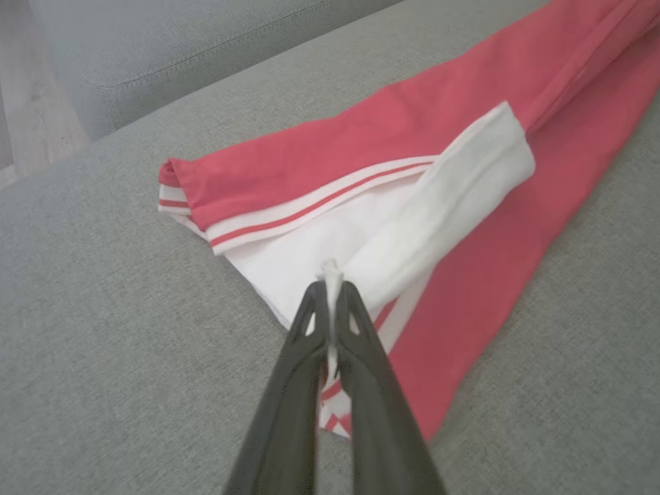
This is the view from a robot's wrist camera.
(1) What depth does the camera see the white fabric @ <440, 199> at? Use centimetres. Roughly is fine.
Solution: 13
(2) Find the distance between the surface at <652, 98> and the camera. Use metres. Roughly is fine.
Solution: 0.22
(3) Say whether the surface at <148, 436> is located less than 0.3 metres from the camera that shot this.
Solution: yes
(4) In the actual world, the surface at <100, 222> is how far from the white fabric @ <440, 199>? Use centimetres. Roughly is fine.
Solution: 21
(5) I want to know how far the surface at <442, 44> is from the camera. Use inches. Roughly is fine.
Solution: 11
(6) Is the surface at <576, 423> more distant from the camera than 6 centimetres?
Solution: yes
